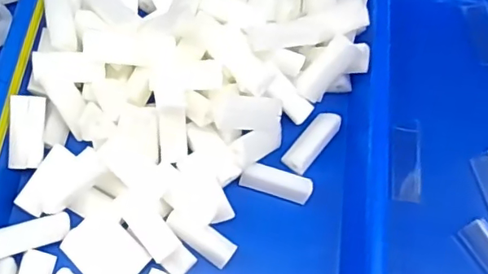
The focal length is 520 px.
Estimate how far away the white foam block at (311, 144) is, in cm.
35.0
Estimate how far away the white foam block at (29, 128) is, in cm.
32.1
